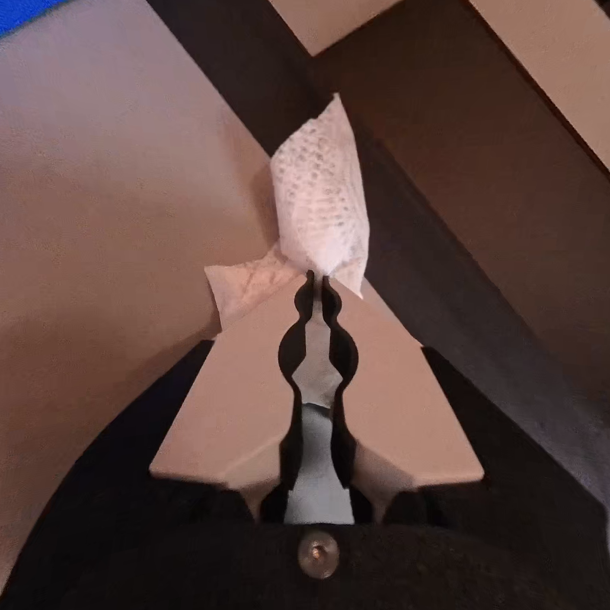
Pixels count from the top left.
The distance from the camera to point (x=7, y=106) is 15.6 cm.
Along the camera's viewing axis, point (x=78, y=273) is 14.9 cm out.
Point (x=571, y=177) sits 17.1 cm from the camera.
As the crow flies, point (x=308, y=45) to point (x=7, y=106) is 13.6 cm.
The range from the camera to point (x=156, y=297) is 15.0 cm.
